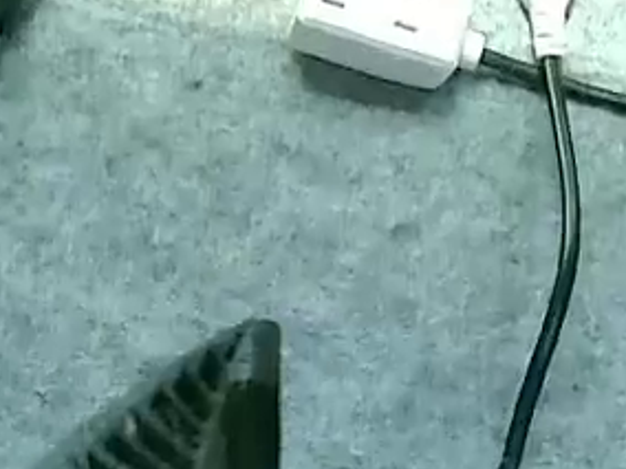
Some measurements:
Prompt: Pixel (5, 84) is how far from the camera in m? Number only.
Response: 0.283

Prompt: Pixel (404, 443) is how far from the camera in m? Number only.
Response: 0.265

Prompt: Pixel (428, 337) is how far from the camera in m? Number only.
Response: 0.273

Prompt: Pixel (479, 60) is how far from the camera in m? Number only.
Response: 0.291

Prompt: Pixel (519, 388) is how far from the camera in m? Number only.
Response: 0.270

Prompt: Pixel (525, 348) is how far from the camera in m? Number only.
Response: 0.273

